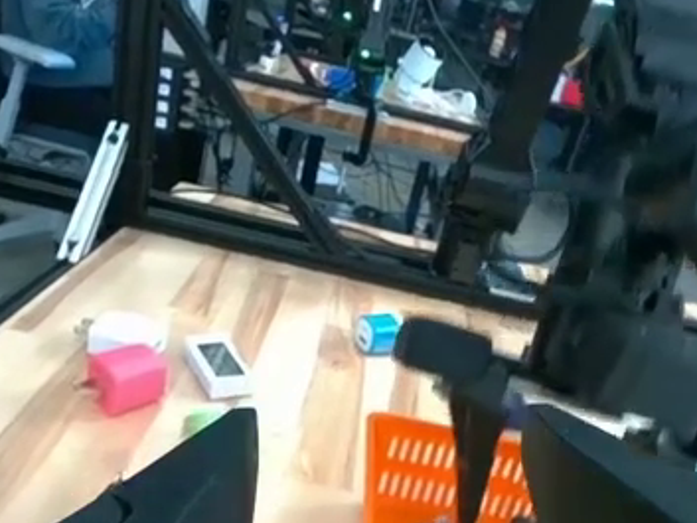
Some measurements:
Question: fingers to the white charger located at x=121, y=328 how far
Answer: 39.0 centimeters

